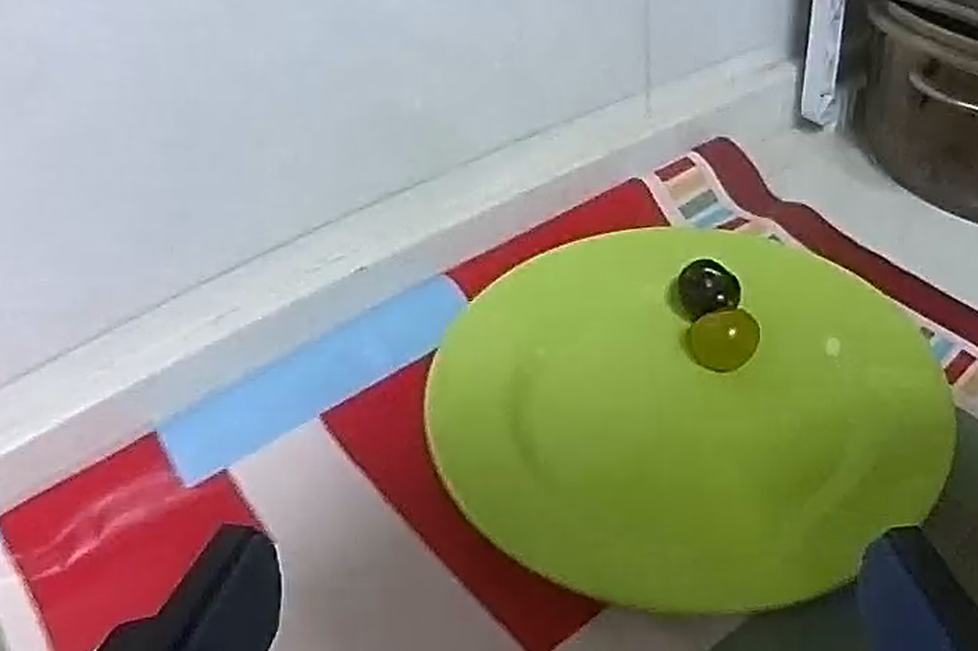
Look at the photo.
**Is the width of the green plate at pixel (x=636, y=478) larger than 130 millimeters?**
yes

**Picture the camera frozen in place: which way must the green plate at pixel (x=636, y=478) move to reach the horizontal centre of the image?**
left

